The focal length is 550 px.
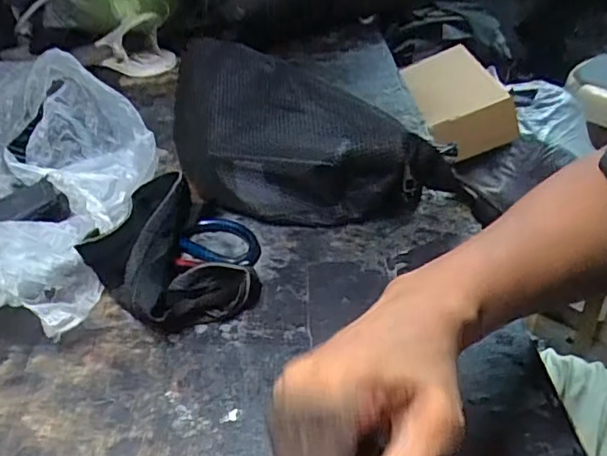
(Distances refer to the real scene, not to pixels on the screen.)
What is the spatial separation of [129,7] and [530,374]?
0.676 metres

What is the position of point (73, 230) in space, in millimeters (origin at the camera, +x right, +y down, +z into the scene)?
(-193, 2, 466)

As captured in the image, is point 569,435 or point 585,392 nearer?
point 569,435

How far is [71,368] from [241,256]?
15.2 centimetres

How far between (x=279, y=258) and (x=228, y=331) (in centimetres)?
8.5

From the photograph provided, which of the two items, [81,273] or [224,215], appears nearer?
[81,273]

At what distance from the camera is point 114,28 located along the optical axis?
781 mm

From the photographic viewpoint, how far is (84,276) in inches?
18.05

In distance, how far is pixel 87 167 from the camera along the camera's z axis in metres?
0.549

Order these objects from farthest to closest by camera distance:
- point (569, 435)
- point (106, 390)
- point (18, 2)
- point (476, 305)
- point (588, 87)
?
1. point (588, 87)
2. point (18, 2)
3. point (106, 390)
4. point (569, 435)
5. point (476, 305)

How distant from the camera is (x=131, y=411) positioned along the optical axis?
35.6 cm

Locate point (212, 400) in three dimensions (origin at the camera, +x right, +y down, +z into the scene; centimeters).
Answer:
(-5.9, 11.2, 36.1)

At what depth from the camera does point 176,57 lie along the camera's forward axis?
0.829 metres

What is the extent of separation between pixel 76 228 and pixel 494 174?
2.078ft

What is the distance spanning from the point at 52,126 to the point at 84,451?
346 mm

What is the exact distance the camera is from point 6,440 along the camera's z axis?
35.0 centimetres

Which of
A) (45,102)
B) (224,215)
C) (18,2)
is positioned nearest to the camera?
(224,215)

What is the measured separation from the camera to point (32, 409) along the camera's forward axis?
1.202 ft

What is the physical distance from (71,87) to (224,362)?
1.231ft

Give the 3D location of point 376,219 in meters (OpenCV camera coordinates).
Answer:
(0.065, -0.008, 0.494)

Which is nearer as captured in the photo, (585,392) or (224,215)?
(585,392)

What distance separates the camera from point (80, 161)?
0.562 metres

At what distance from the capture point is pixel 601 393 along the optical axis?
408 millimetres
